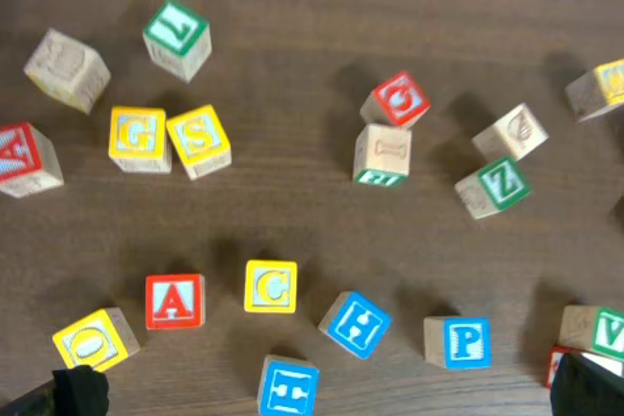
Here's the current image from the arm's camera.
To face the block at (15, 150) head-on, the hand should translate 0.170 metres to the left and 0.011 metres up.
The red-edged cube at (175, 289) lies roughly 0.167 metres from the fingertips.
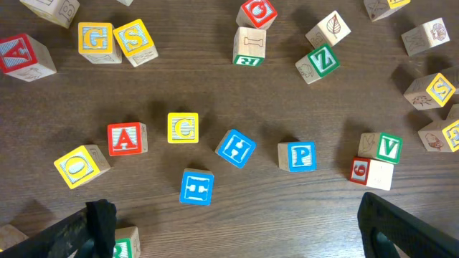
The blue-faced cube at (237, 147) lies roughly 0.143 metres from the fingertips.
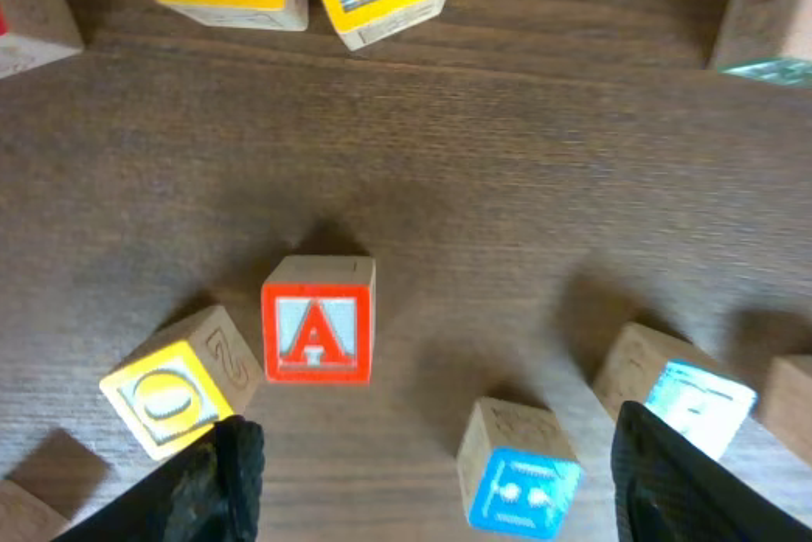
The cube at (317, 294) lies roughly 0.057 metres from the fingertips.
